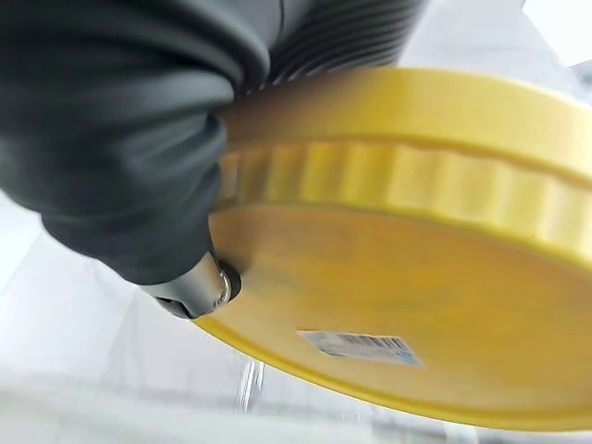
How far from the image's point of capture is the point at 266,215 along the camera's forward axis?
0.282 feet

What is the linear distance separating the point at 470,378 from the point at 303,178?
0.147 m

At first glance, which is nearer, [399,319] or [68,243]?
[68,243]

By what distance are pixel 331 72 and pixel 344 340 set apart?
0.408 ft

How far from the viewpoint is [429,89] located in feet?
0.211

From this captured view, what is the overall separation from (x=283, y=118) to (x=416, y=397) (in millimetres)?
197

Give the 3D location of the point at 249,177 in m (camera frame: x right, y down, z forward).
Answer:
(-0.008, -0.014, 0.070)

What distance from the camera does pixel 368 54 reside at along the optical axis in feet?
0.247

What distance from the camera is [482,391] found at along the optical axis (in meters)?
0.152

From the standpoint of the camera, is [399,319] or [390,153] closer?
[390,153]

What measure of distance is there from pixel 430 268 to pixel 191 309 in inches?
2.88

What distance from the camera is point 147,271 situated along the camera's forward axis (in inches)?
2.82

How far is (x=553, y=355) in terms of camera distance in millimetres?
105

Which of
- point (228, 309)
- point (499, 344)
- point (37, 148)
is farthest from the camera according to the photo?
point (228, 309)

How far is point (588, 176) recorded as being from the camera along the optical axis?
0.178ft

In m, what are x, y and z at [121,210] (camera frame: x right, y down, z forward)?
(-0.030, -0.005, 0.056)

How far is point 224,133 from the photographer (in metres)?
0.065

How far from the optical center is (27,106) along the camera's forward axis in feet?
0.144

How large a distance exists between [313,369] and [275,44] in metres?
0.198

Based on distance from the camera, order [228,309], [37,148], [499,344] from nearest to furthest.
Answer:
1. [37,148]
2. [499,344]
3. [228,309]

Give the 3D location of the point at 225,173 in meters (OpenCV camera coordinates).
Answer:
(-0.014, -0.016, 0.073)

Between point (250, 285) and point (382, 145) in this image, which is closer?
point (382, 145)

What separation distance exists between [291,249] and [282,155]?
0.127 feet
